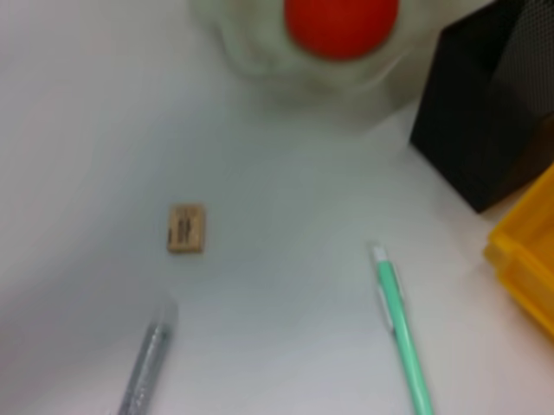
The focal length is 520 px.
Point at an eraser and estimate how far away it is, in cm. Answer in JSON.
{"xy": [187, 227], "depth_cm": 33.8}
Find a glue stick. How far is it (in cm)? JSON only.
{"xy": [146, 358], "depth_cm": 31.4}
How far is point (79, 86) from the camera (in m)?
0.411
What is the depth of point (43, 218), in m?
0.363
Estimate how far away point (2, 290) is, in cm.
34.2
